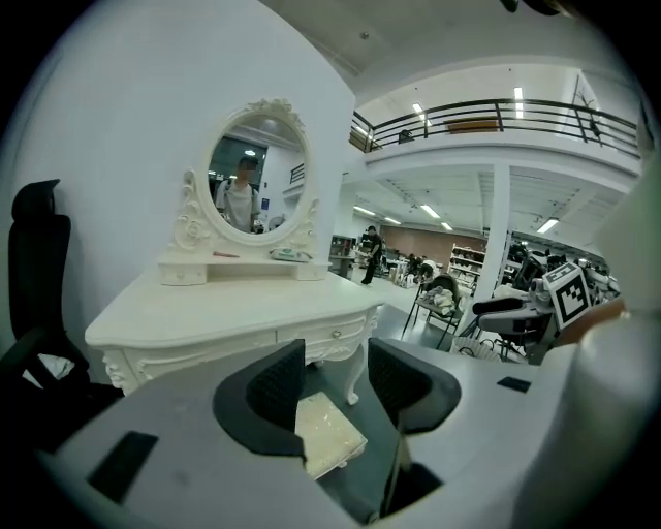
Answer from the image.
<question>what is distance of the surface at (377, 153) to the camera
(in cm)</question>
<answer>~262 cm</answer>
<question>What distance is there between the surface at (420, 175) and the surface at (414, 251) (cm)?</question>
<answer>~330 cm</answer>
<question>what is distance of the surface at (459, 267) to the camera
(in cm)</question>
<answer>~461 cm</answer>
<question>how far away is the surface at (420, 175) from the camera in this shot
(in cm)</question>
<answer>~237 cm</answer>
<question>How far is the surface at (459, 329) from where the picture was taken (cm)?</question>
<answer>~189 cm</answer>
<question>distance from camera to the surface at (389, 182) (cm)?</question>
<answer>~344 cm</answer>
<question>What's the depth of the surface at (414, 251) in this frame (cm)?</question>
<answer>~518 cm</answer>
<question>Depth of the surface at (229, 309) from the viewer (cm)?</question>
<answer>~37 cm</answer>
